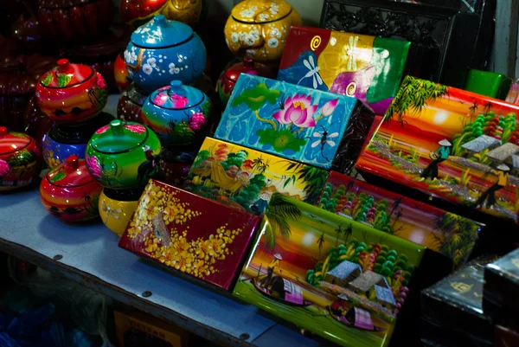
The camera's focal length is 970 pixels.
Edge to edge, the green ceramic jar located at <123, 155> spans 0.09 m.
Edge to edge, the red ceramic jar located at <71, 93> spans 0.09 m.
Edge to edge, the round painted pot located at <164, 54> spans 0.11 m.
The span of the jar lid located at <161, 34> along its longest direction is 0.08 m.
